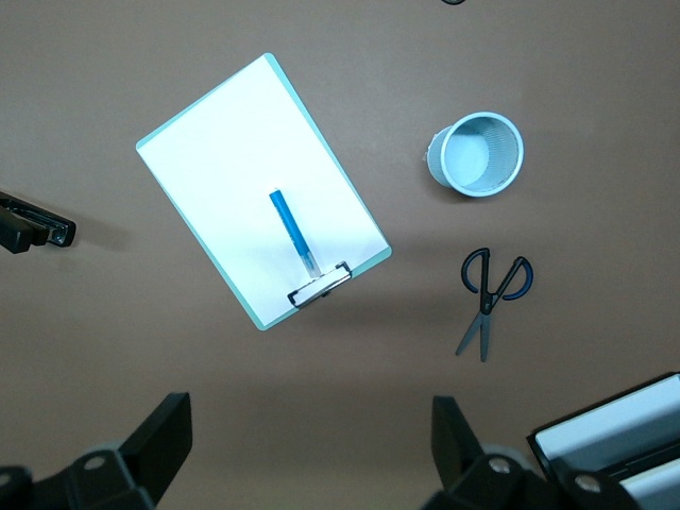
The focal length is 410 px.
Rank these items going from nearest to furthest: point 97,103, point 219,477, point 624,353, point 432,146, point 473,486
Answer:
point 473,486 < point 432,146 < point 97,103 < point 624,353 < point 219,477

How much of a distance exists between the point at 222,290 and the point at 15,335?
324mm

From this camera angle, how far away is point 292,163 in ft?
1.788

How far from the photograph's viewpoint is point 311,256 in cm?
56.5

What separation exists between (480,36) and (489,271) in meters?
0.302

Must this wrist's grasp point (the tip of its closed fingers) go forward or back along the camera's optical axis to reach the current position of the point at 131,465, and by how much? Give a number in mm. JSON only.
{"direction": "back", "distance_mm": 52}

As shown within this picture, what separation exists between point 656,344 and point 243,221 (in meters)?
0.604

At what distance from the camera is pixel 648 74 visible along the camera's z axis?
20.16 inches

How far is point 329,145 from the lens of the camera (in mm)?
541

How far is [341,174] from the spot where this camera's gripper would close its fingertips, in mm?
419

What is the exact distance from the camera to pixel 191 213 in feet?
1.844

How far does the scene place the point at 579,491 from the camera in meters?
0.094

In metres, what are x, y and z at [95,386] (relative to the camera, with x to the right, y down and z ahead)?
(-0.374, 0.196, 0.616)

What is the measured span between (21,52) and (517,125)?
65.1 cm

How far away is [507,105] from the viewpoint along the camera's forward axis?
0.524 metres

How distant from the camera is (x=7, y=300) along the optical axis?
1.952 ft

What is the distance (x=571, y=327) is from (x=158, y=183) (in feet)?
1.990

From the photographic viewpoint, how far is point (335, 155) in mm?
543

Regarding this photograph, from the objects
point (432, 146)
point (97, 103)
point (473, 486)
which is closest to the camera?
point (473, 486)

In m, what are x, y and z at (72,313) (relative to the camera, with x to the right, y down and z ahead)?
(-0.395, 0.084, 0.596)

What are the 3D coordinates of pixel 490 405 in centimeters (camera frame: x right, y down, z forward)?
(21.7, 21.9, 60.2)

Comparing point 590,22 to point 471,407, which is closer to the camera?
point 590,22

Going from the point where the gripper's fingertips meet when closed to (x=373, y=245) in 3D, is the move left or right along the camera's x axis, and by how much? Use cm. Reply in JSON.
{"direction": "right", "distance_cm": 5.3}

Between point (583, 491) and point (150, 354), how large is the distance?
61.9 cm

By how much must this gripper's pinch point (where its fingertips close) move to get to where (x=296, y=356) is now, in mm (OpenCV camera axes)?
(-56, 85, 434)

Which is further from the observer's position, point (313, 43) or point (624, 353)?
point (624, 353)

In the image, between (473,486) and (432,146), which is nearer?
(473,486)
